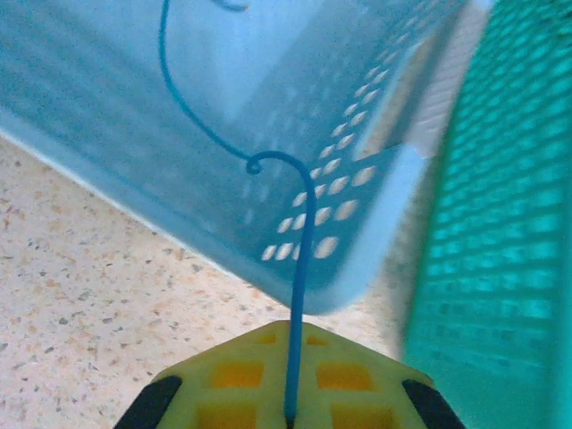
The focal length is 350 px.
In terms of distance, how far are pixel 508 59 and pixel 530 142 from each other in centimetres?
7.1

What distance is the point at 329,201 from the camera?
134 mm

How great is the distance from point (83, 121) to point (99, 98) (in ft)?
0.04

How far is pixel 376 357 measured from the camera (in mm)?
71

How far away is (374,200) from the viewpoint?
0.10 m

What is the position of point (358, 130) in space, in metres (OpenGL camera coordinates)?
(0.033, 0.038, -0.156)

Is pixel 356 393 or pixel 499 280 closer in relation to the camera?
pixel 356 393

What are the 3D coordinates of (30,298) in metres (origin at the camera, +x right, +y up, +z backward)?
(-0.101, -0.033, -0.136)

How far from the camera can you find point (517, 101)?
0.17 meters

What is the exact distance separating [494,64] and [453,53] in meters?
0.10

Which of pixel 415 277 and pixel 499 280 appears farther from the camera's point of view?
pixel 415 277

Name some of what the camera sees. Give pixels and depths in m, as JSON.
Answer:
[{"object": "pale blue basket", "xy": [294, 107], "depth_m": 0.193}]

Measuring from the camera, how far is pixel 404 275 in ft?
0.67

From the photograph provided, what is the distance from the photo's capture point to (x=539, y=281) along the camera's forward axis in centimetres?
11.6

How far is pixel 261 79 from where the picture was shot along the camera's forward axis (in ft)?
0.61

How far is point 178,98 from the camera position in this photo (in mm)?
167

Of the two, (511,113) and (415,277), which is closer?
(511,113)

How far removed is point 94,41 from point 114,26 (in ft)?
0.04
